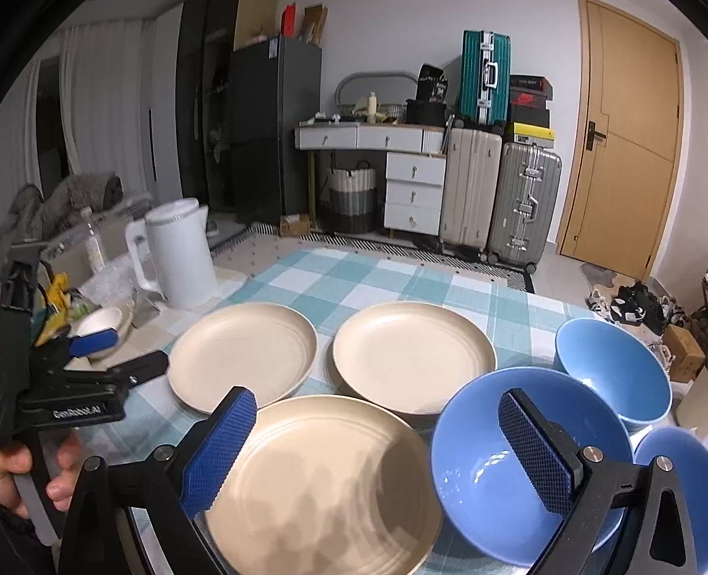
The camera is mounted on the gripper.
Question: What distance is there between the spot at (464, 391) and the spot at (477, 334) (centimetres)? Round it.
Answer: 19 cm

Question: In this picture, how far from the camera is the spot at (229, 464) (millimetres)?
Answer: 79 mm

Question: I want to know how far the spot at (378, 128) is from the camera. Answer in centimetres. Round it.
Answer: 176 cm

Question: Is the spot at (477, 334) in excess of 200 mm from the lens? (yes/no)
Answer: Yes

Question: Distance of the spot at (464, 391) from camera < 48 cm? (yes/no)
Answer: Yes

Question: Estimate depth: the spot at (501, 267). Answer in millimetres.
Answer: 1757 mm

